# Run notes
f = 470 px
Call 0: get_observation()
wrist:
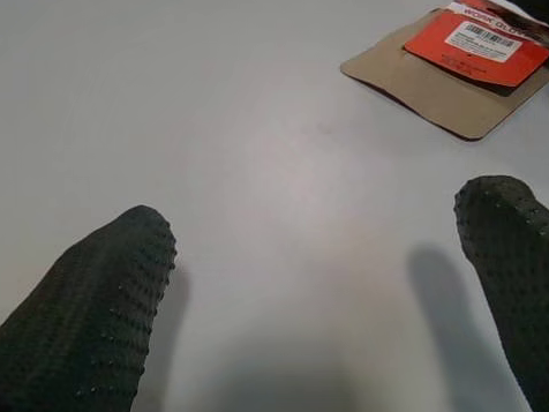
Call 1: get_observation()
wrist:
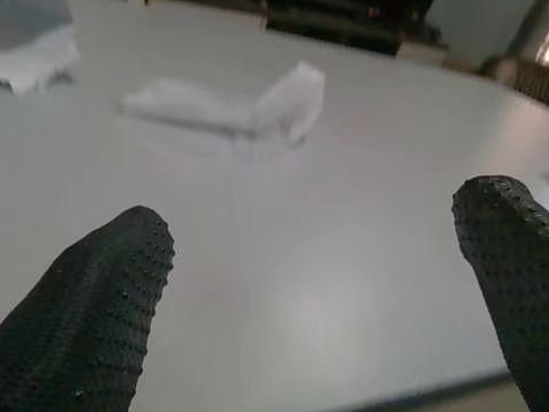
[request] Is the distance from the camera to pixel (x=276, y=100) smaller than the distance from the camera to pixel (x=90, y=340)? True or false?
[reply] false
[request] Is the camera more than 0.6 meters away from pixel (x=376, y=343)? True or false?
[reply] false
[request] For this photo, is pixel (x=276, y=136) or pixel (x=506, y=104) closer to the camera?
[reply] pixel (x=276, y=136)
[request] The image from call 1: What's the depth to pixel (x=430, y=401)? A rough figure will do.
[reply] around 0.22 meters
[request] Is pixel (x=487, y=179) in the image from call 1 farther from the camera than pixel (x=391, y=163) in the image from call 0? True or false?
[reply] false
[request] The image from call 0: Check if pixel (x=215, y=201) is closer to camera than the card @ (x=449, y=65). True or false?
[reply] true
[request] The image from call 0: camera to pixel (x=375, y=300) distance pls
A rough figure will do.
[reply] around 0.13 meters
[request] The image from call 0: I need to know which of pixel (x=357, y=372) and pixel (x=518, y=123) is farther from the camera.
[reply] pixel (x=518, y=123)
